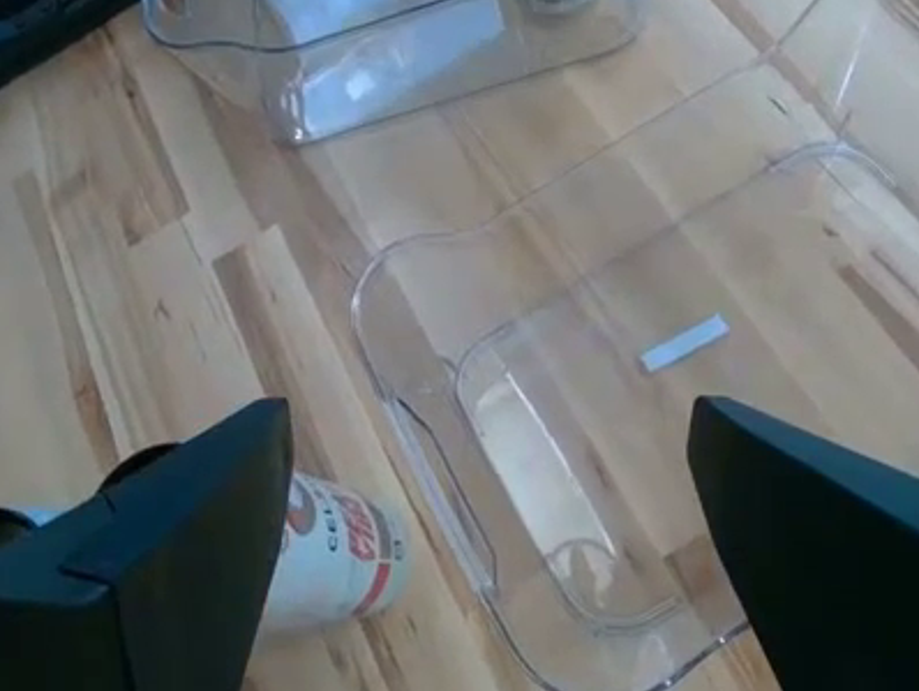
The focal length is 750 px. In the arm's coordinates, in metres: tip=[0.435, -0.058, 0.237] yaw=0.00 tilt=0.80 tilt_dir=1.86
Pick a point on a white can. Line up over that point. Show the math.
White can: pixel (340, 574)
Going straight down, the gripper lands at: (606, 548)
Error right in the picture ≈ -0.087 m
Error up in the picture ≈ -0.014 m
Picture right, in the arm's axes = (cos(yaw), sin(yaw)) = (cos(0.00), sin(0.00)) = (1.000, 0.000)
Picture up, in the arm's axes = (-sin(yaw), cos(yaw)) = (0.000, 1.000)
Move = error right × picture right + error up × picture up = -0.087 × (1.000, 0.000) + (-0.014) × (0.000, 1.000) = (-0.087, -0.014) m
Target = tip + move = (0.435, -0.058) + (-0.087, -0.014) = (0.348, -0.072) m
Length of the move = √((-0.087)² + (-0.014)²) = 0.088 m
Lined up to begin with (within 0.02 m)? 0.088 ≥ 0.02, so no
